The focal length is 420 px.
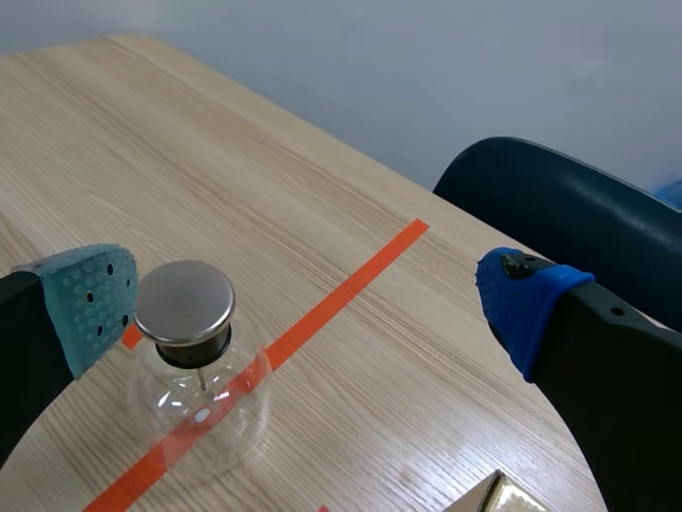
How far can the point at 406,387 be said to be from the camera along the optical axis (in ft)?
1.170

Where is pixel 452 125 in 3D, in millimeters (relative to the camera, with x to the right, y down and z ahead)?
(271, -331, 1077)

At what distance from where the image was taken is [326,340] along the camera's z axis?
0.377 metres

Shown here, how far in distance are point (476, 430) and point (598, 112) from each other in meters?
1.169

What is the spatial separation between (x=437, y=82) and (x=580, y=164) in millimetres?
556

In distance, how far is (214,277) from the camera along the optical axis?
215 mm

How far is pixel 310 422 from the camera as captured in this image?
0.324 m

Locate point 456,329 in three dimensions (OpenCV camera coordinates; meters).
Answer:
(0.107, 0.074, 0.408)

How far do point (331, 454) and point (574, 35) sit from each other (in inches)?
44.32

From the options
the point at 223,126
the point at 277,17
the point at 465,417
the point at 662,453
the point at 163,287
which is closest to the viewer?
the point at 662,453

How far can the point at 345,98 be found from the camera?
38.12 inches

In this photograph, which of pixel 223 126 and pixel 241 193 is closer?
pixel 241 193

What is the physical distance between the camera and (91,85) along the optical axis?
2.039 ft

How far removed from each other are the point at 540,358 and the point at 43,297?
0.345ft

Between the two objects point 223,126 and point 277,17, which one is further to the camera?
point 277,17

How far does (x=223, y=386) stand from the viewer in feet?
0.788

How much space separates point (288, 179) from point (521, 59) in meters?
0.789

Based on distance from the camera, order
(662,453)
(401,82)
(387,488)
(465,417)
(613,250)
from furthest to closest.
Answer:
(401,82) > (613,250) > (465,417) > (387,488) > (662,453)

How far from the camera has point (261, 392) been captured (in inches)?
11.05

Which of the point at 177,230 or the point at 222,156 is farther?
the point at 222,156

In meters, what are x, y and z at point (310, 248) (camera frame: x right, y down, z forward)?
(-0.040, -0.006, 0.455)

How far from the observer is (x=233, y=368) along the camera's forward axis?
0.802 ft

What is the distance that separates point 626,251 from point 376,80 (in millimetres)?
668
